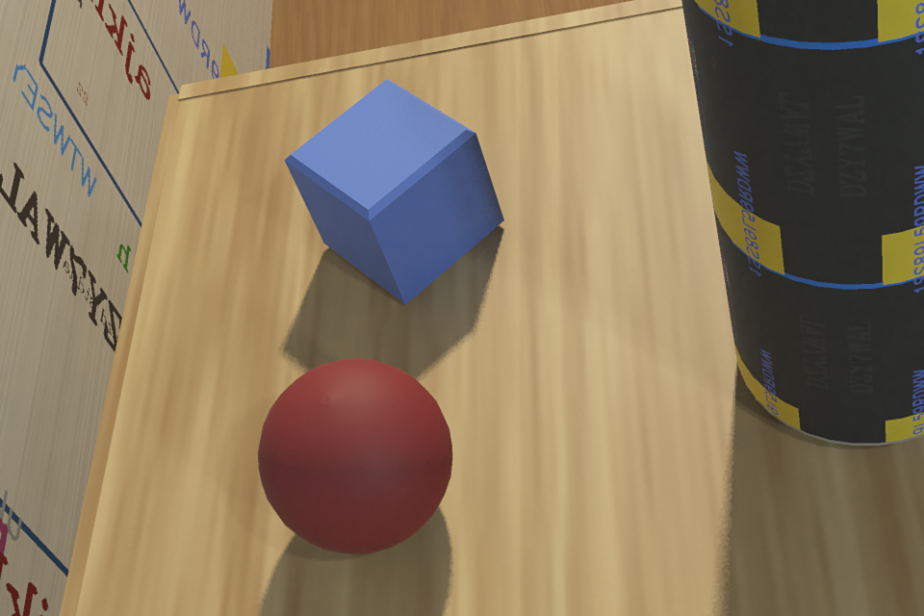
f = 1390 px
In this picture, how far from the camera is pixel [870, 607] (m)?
0.260 meters

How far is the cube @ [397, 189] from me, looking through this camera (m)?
0.314 meters

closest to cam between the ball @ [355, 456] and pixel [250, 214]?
the ball @ [355, 456]

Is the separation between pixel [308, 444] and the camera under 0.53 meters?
yes

